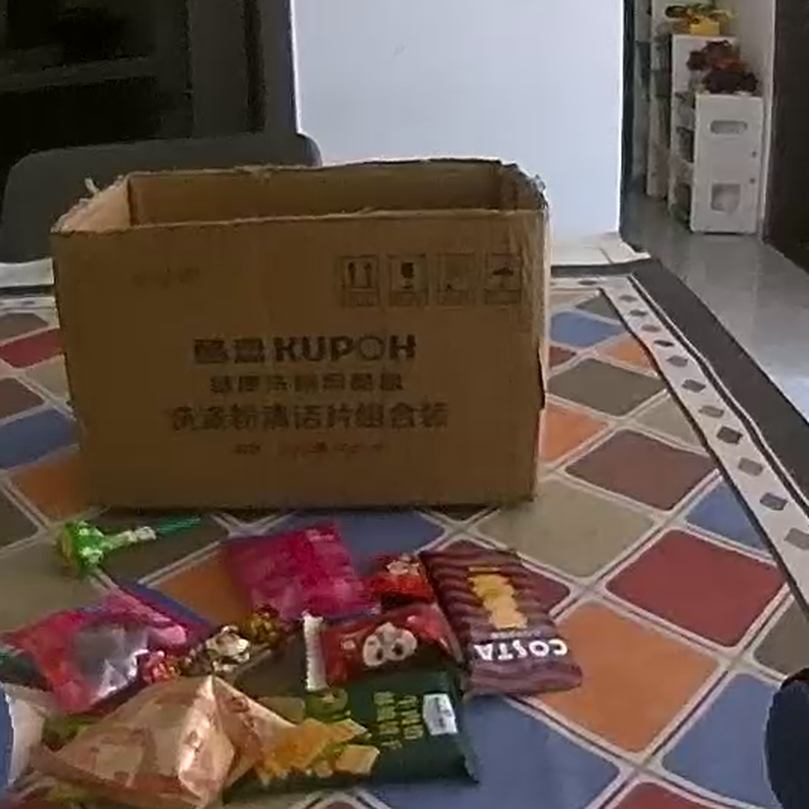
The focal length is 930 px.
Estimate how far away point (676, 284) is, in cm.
79.7
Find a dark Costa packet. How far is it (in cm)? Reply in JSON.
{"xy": [512, 652], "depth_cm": 35.0}
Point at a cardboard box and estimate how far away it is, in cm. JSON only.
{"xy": [270, 333], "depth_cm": 42.2}
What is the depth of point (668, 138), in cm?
396.1
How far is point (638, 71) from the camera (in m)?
4.11
